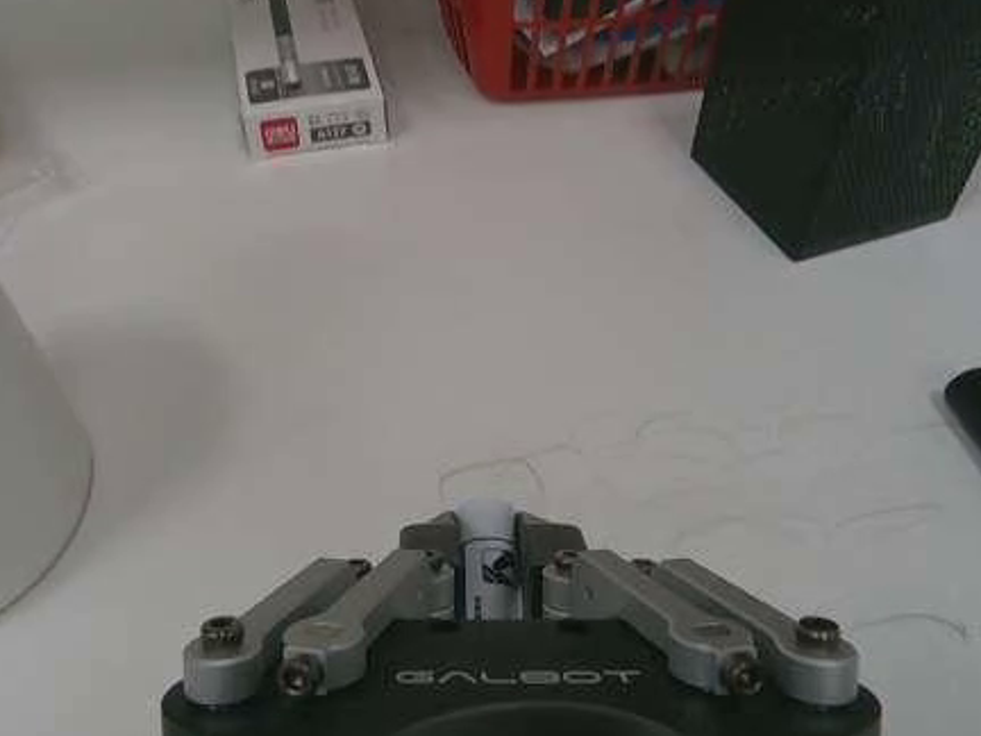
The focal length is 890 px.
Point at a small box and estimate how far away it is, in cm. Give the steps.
Location: (309, 92)
Edges: (234, 62), (366, 43)
Size in the image = sqrt((366 - 234)^2 + (62 - 43)^2) = 133 px
Real size ≈ 5.7 cm
Depth = focal length * real size / size in the image = 890 * 5.7 / 133 = 38.1 cm
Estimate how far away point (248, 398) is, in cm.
27.9
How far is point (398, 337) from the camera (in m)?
0.296
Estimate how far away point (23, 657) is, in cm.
22.2
